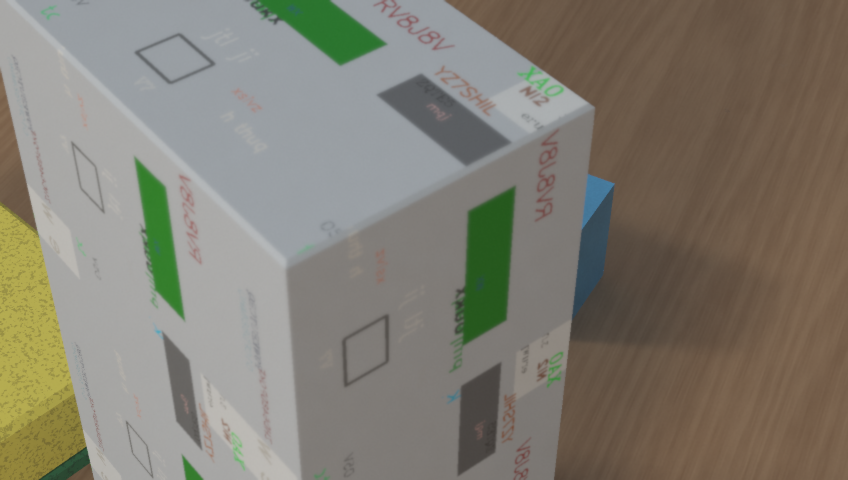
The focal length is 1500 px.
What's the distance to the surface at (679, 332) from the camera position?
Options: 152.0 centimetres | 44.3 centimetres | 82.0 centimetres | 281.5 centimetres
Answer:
44.3 centimetres
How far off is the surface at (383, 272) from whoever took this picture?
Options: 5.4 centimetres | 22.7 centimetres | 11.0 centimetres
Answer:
22.7 centimetres
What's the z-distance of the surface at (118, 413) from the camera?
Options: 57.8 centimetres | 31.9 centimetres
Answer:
31.9 centimetres
